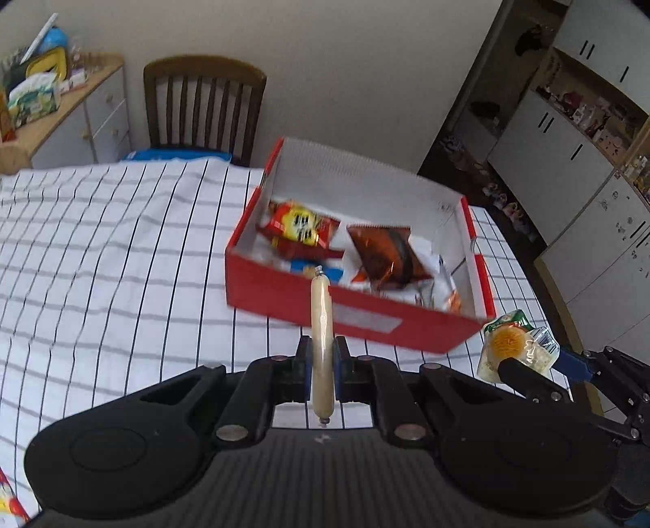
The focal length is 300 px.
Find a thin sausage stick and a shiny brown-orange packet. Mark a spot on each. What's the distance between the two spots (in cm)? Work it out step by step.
Thin sausage stick: pixel (321, 325), depth ≈ 13.6 cm
Shiny brown-orange packet: pixel (386, 256), depth ≈ 34.5 cm
Offset across the image ≈ 8.5 cm
Depth offset = 34.5 - 13.6 = 20.9 cm
Total distance = sqrt(offset across the image^2 + depth offset^2) = sqrt(8.5^2 + 20.9^2) = 22.6 cm
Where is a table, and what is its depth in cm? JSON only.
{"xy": [102, 260], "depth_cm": 31.7}
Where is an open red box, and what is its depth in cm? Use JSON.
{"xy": [366, 321], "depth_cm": 30.8}
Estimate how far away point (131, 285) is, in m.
0.316
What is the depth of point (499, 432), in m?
0.053
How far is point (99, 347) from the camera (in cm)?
26.1
